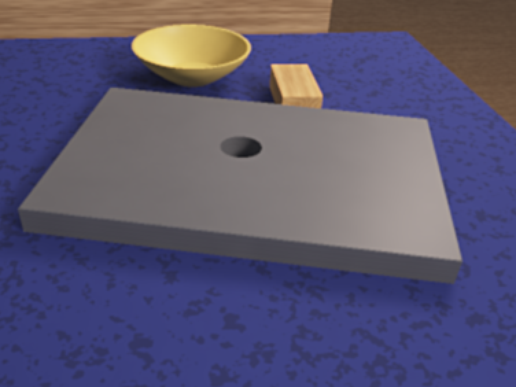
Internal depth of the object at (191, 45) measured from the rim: 2.2 cm
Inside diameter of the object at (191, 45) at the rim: 8.6 cm
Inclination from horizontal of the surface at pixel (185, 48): 40 deg
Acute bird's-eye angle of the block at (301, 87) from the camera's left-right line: 83 deg
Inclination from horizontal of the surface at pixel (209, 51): 39 deg
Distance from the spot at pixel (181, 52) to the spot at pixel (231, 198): 21.5 cm
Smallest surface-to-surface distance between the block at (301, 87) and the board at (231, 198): 0.6 cm
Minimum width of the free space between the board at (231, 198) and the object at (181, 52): 2.0 cm
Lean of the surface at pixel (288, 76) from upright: 90 deg
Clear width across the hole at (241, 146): 2.5 cm
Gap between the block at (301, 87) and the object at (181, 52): 1.9 cm
